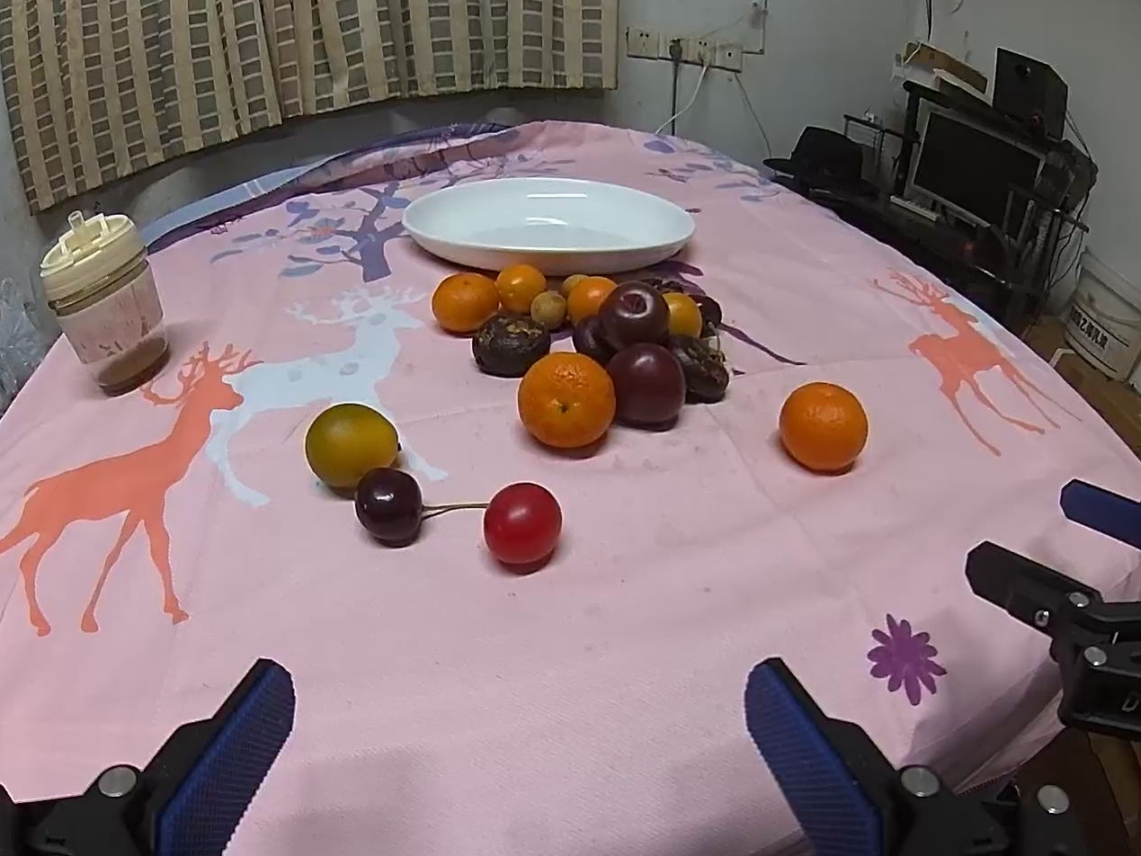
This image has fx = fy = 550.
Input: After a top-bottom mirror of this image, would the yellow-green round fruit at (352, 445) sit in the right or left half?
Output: left
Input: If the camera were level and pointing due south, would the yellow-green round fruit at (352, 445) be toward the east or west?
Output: east
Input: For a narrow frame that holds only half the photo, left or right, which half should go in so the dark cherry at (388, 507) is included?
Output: left
